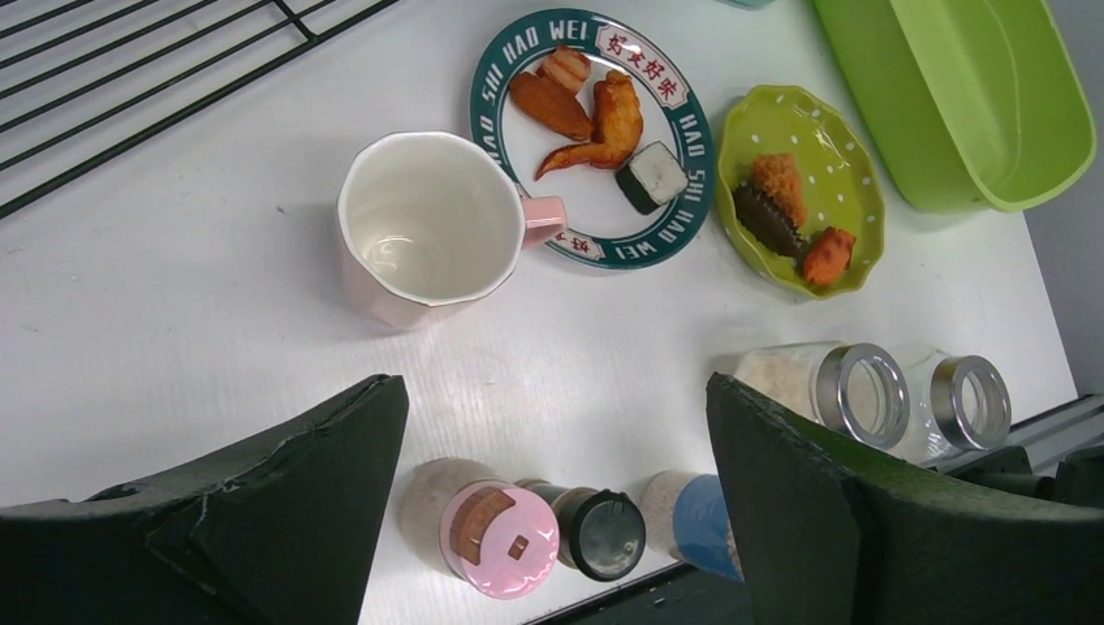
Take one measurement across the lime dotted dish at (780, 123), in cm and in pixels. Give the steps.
Real span ≈ 18.9 cm
Edges: (800, 87), (800, 291)
Span in the image = 291 - 87 = 204 px
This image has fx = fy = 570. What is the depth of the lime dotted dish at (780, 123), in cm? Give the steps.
Distance from the camera = focal length × real span / span in the image = 570 × 18.9 / 204 = 52.8 cm
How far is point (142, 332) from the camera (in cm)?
29.1
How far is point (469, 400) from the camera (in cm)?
35.7
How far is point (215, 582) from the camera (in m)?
0.069
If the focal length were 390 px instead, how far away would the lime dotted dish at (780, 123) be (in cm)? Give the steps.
Distance from the camera = focal length × real span / span in the image = 390 × 18.9 / 204 = 36.1 cm
